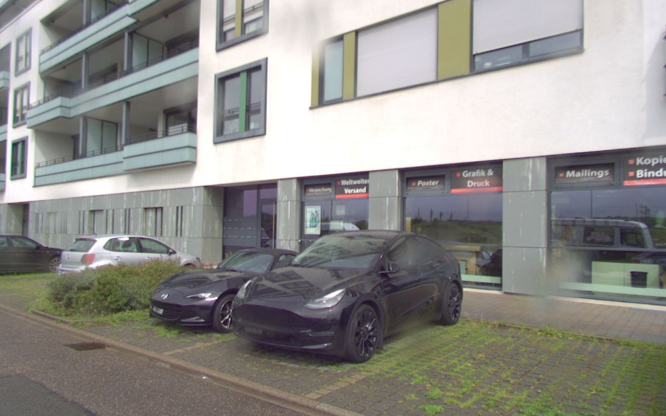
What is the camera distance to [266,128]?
1612cm

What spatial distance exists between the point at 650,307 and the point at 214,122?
1433 centimetres

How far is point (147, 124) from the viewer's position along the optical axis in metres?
27.4

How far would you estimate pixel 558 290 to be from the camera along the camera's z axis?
10844 millimetres

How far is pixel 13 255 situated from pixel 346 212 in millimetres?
11436

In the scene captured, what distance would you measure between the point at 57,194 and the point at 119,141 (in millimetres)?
4592

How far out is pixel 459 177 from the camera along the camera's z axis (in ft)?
40.5

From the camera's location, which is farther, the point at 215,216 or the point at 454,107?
the point at 215,216

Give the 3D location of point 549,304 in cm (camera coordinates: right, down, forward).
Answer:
(470, 205, 1078)

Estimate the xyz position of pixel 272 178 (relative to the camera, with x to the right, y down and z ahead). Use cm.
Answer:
(-212, -99, 1625)

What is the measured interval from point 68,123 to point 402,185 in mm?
22703

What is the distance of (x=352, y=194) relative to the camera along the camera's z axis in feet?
46.6

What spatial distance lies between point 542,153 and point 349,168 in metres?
5.14

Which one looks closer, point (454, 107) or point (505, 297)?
point (505, 297)

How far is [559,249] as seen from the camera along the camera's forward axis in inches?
435

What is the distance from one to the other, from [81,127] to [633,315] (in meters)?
28.9

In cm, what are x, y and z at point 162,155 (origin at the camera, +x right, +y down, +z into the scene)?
(-706, -213, 1908)

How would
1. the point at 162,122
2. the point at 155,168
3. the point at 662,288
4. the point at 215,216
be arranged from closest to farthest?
the point at 662,288 < the point at 215,216 < the point at 155,168 < the point at 162,122

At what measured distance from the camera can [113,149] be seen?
1044 inches

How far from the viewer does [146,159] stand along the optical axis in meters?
19.8

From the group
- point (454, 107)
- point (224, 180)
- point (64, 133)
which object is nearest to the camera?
point (454, 107)

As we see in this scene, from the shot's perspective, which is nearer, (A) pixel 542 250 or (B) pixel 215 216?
(A) pixel 542 250

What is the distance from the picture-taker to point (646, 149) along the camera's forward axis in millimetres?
10103
